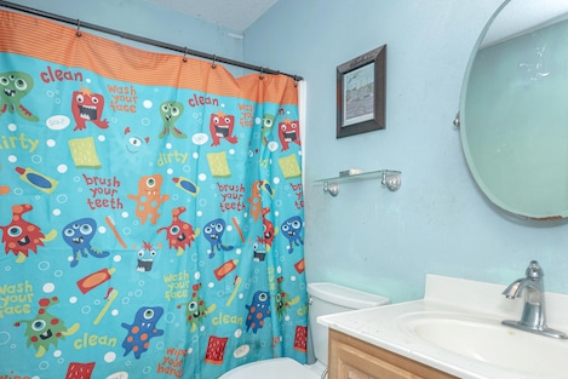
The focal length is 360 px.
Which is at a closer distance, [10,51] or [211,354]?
[10,51]

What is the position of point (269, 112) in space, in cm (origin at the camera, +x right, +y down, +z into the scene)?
(-8, -41, 197)

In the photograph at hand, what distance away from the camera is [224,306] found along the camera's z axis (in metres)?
1.81

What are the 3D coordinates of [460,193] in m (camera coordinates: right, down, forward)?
(0.61, 0.02, 1.23)

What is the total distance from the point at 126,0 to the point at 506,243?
2396mm

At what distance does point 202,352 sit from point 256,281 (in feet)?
1.44

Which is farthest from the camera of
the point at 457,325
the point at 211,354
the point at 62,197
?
the point at 211,354

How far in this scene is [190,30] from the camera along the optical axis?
96.8 inches

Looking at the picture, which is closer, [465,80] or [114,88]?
[465,80]

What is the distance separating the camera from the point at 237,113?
6.25ft

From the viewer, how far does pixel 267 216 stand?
6.31ft

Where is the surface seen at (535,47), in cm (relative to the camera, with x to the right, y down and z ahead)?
(75, -42, 108)

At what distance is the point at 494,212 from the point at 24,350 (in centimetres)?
179

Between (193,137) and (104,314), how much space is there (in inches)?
35.2

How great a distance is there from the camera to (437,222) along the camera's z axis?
1292 mm

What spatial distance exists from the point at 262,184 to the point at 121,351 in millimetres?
1023

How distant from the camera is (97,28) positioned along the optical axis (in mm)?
1571

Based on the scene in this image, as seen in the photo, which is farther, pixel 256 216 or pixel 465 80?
pixel 256 216

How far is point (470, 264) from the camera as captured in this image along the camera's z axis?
1176 millimetres

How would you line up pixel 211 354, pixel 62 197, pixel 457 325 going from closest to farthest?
pixel 457 325, pixel 62 197, pixel 211 354

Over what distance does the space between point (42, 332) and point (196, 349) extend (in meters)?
0.65

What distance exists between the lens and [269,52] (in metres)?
2.36

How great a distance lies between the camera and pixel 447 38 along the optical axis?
131 centimetres
